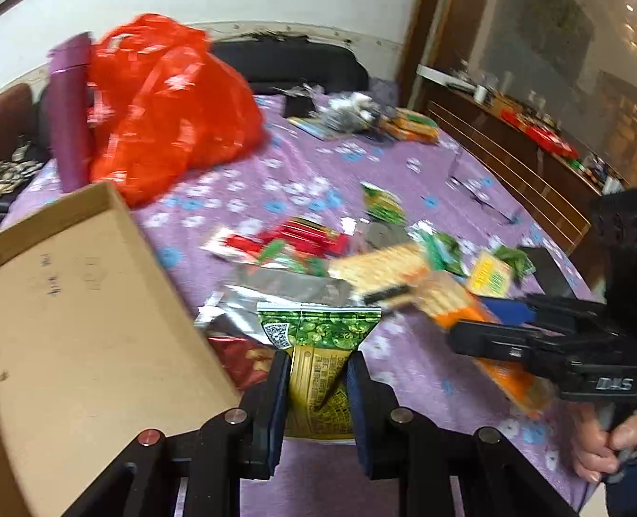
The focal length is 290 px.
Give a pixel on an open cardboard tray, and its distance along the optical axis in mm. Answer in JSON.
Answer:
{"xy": [74, 334], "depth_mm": 163}

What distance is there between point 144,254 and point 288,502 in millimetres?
203

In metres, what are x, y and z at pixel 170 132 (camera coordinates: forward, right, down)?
(0.282, -0.169, -0.149)

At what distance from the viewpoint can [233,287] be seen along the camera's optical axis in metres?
0.203

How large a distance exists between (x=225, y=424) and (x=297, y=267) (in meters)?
0.167

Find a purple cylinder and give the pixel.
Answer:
(67, 117)

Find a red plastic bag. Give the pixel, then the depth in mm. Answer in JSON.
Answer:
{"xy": [168, 107], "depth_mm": 264}

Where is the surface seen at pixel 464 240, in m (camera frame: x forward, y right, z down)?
(0.335, 0.184, -0.025)

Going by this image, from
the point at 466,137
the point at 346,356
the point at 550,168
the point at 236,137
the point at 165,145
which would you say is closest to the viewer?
the point at 346,356

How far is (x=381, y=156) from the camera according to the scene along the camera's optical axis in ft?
1.510

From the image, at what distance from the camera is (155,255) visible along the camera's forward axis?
0.241m

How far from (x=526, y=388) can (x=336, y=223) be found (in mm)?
240

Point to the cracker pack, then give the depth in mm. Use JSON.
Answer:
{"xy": [508, 379], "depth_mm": 123}

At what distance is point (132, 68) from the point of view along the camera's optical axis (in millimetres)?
246

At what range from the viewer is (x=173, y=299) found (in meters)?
0.184

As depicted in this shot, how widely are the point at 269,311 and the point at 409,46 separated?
1.833 m

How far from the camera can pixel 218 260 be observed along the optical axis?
9.82 inches

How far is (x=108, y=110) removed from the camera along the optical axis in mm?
308

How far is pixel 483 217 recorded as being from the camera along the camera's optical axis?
38.7 centimetres

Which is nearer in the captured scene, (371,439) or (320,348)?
(371,439)

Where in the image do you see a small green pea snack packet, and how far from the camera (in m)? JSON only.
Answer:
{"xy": [317, 343], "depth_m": 0.109}

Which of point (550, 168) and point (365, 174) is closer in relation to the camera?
point (365, 174)
